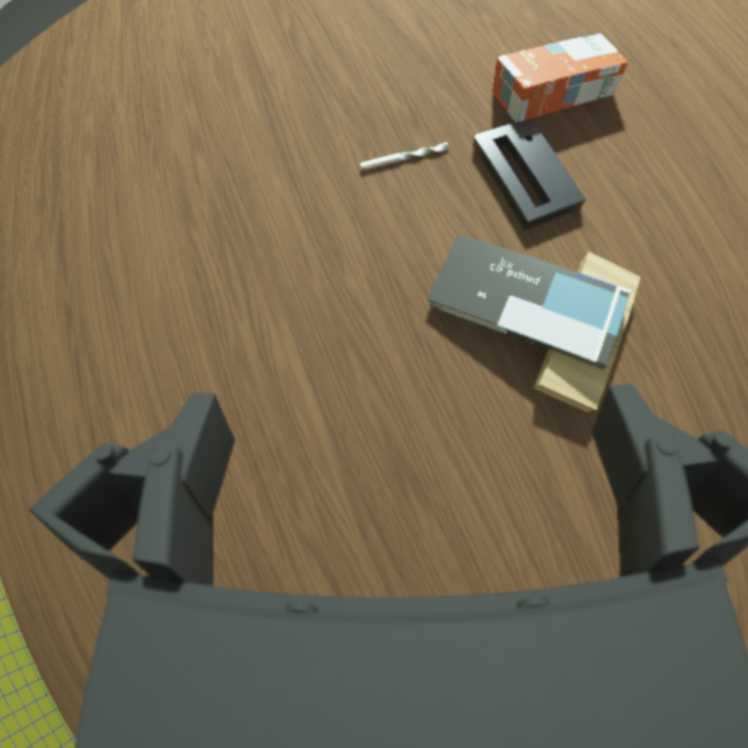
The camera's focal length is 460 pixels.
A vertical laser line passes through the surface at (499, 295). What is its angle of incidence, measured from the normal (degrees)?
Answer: 13
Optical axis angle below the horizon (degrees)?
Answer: 78
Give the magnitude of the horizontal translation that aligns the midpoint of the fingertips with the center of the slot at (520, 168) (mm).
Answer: 168
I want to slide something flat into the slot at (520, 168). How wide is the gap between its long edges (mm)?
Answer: 12
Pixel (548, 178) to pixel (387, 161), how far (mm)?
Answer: 101
